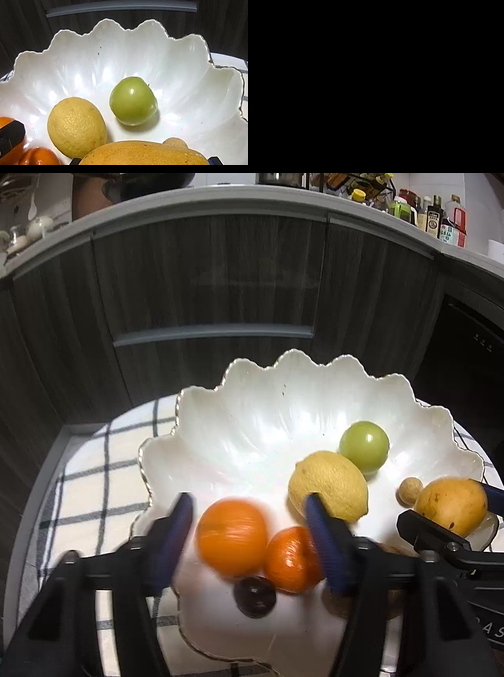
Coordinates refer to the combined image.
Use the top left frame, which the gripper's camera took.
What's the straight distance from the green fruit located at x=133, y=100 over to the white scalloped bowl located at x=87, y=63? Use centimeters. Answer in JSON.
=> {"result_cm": 11.5}
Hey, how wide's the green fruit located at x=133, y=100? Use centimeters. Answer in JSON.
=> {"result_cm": 4.3}
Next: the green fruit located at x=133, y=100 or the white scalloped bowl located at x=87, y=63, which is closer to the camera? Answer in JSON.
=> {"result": "green fruit"}
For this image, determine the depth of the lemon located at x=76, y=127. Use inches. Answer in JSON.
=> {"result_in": 5.9}
